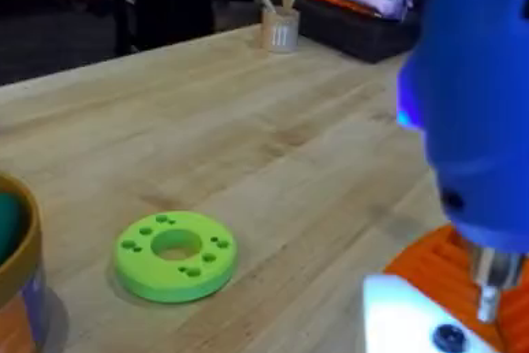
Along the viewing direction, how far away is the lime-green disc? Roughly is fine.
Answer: It's 40 cm away.
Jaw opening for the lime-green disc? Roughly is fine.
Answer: roughly 9 cm
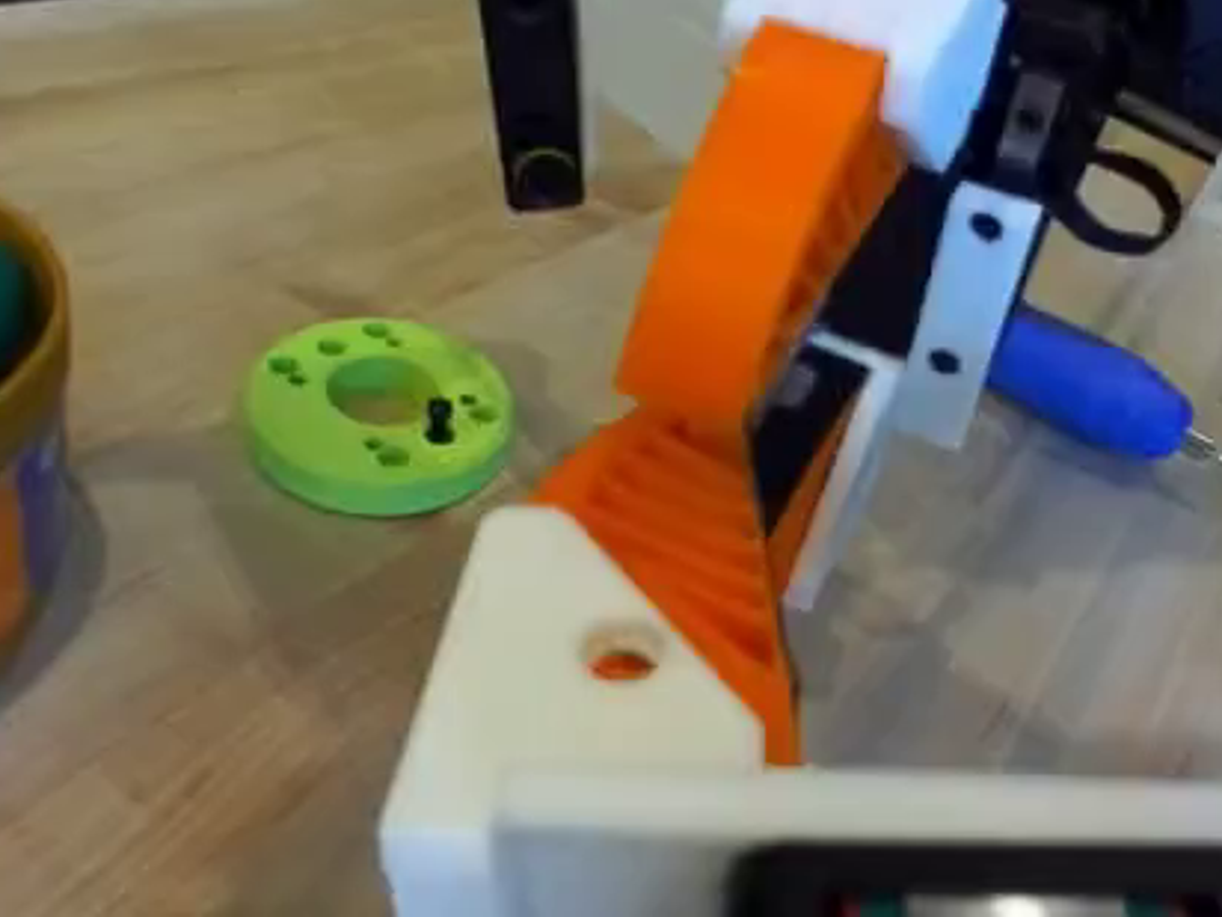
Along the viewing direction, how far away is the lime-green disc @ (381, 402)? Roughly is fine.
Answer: It's 39 cm away.
